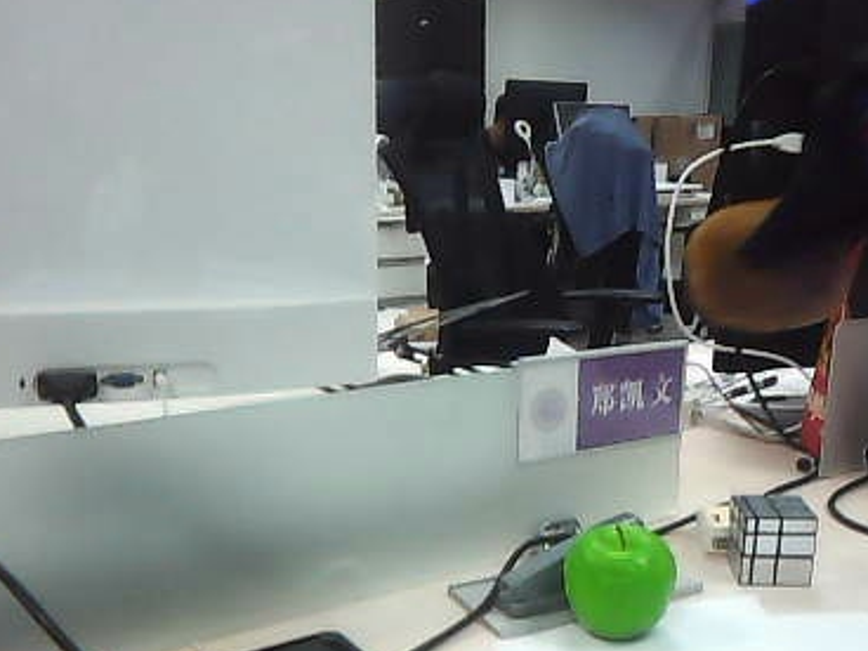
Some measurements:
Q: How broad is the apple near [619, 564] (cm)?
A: Approx. 7.7 cm.
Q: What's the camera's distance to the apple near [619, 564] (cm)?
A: Approx. 72.9 cm.
